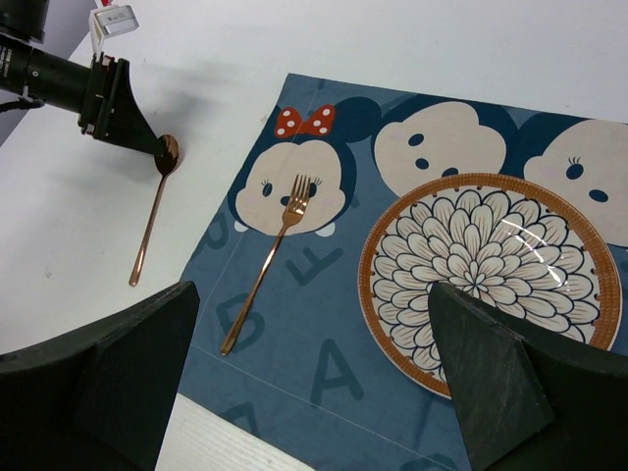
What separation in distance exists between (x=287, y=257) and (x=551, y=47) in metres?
0.386

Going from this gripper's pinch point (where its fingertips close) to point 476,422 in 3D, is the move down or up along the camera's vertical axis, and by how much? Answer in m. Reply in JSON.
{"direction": "down", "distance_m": 0.030}

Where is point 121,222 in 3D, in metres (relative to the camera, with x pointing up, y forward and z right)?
(0.016, 0.513, -0.253)

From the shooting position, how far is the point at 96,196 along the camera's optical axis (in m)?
0.547

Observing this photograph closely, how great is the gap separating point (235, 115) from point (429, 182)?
0.284m

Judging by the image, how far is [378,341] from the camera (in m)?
0.324

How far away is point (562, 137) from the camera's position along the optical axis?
39.0 centimetres

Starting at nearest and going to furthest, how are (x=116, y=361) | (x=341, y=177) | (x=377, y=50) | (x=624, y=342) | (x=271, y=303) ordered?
1. (x=116, y=361)
2. (x=624, y=342)
3. (x=271, y=303)
4. (x=341, y=177)
5. (x=377, y=50)

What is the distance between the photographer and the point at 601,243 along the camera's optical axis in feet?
1.009

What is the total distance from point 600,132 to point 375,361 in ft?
1.042

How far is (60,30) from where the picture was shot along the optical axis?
28.72 inches

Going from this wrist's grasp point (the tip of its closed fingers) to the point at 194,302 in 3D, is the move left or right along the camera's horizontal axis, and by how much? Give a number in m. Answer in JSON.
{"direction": "left", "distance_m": 0.044}

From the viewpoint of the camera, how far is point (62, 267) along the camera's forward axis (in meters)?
0.510

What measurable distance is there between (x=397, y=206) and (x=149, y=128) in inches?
12.96

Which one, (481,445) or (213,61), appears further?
(213,61)

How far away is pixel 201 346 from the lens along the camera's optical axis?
40.5 centimetres

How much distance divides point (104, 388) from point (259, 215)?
37.2 centimetres

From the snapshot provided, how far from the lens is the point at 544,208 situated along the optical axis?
1.119 feet

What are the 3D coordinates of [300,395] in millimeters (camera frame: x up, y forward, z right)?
(-150, 356, -9)

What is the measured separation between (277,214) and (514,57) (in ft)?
1.090

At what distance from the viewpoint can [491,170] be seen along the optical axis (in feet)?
1.302

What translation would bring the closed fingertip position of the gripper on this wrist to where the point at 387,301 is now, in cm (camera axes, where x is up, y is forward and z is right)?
(-4.1, 20.6, 7.0)

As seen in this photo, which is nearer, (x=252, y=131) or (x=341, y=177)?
(x=341, y=177)

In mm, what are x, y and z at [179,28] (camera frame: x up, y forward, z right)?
(354, 660, -227)

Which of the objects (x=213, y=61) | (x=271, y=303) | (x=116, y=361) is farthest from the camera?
(x=213, y=61)

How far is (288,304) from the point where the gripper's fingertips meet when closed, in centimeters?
25.4
